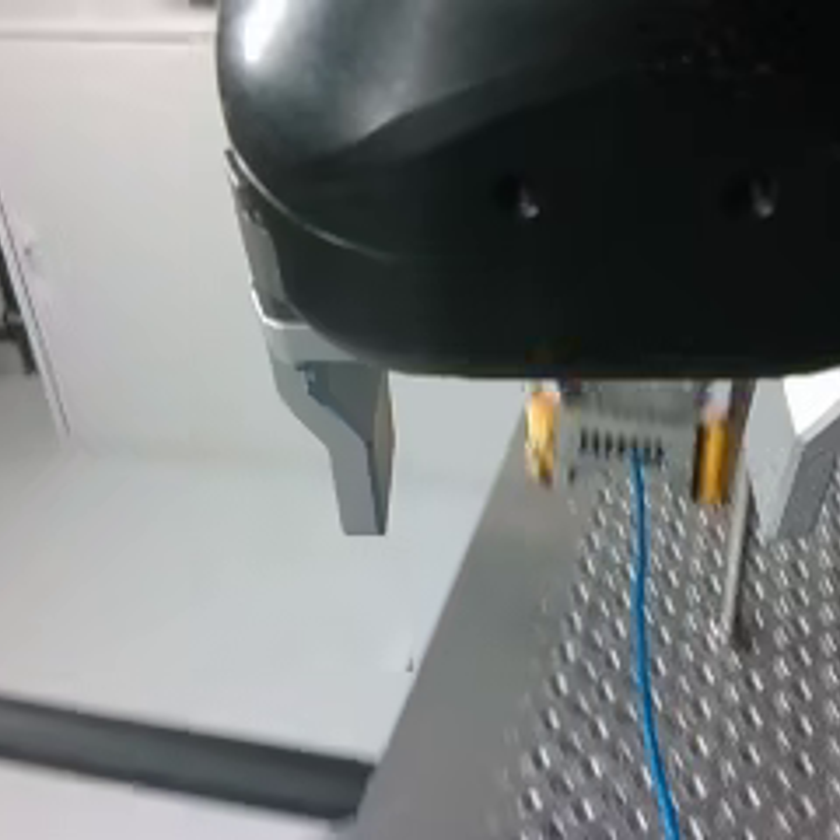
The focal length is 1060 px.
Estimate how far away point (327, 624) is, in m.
1.468
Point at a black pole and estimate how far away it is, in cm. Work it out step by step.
Position in the image: (43, 736)
Edge pixels: (46, 768), (57, 710)
Size in the image = sqrt((57 - 46)^2 + (768 - 710)^2) = 59 px
Physical size ≈ 2.5 cm
Distance from the camera = focal length * physical size / size in the image = 1060 * 2.5 / 59 = 44.9 cm
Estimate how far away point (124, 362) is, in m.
1.717
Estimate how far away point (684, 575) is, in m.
0.513
